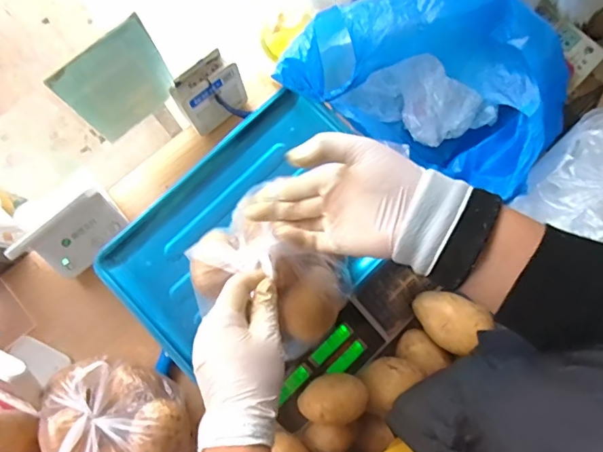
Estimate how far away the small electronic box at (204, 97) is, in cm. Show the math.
Endpoints: (178, 107), (238, 67)
True size ≈ 9.7 cm
Size in the image = sqrt((238 - 178)^2 + (107 - 67)^2) = 72 px
Focal length ≈ 480 px
Distance = focal length * true size / size in the image = 480 * 9.7 / 72 = 64.7 cm
